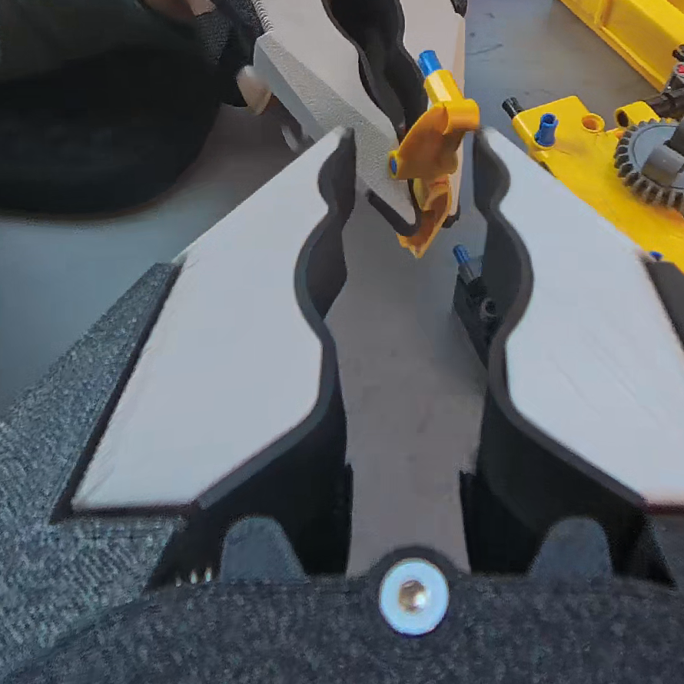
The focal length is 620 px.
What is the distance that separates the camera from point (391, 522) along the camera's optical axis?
0.739ft

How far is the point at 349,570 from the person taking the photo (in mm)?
222

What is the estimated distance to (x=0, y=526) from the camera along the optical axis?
0.071 metres

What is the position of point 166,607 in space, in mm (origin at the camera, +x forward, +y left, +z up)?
(60, 14, -20)

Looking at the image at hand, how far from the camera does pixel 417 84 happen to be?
0.157 metres

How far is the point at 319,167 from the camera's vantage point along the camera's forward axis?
4.48 inches

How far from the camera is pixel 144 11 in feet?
0.814

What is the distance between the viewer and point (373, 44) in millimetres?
180

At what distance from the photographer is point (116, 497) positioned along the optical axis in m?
0.072

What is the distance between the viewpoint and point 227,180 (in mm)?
284
